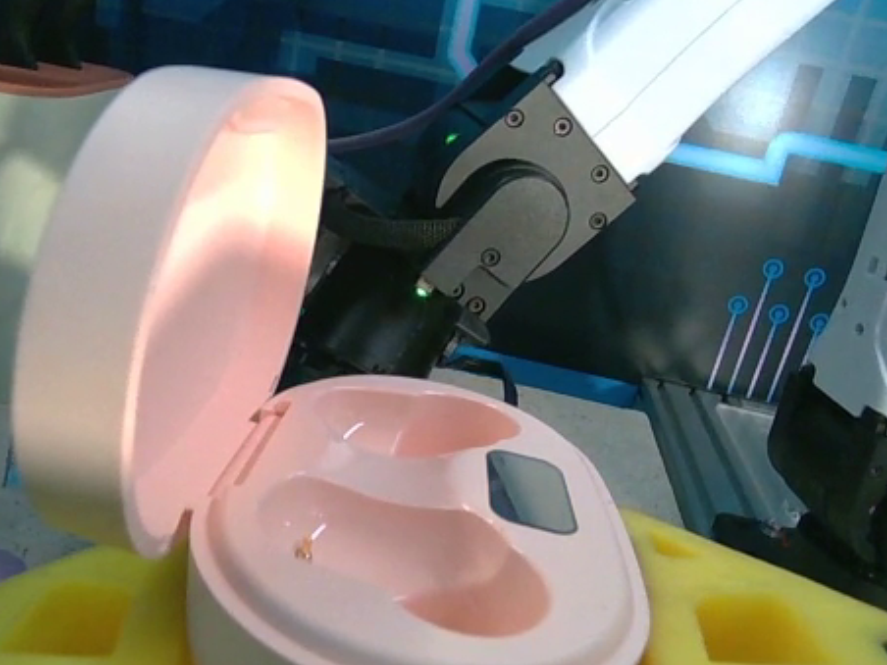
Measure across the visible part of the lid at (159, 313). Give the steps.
Actual size ≈ 4.3 cm
Edges: (96, 541), (227, 72)
Size in pixels = √((227 − 96)² + (541 − 72)²) = 487 px
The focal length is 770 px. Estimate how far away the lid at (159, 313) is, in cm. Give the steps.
Depth = focal length × actual size / size in pixels = 770 × 4.3 / 487 = 6.8 cm
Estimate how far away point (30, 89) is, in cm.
41.3
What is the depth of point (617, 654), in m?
0.063
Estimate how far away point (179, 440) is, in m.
0.079
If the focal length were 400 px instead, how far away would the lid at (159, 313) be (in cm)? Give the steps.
Depth = focal length × actual size / size in pixels = 400 × 4.3 / 487 = 3.5 cm
